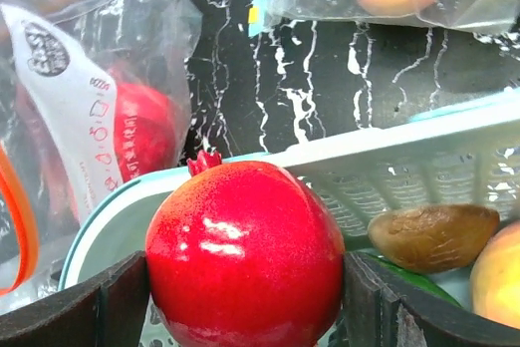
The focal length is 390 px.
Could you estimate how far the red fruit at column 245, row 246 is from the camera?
The red fruit at column 245, row 246 sits about 12.1 centimeters away.

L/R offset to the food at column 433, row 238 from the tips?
10.1 centimeters to the right.

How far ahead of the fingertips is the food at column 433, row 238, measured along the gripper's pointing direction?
That'd be 4.6 centimeters.

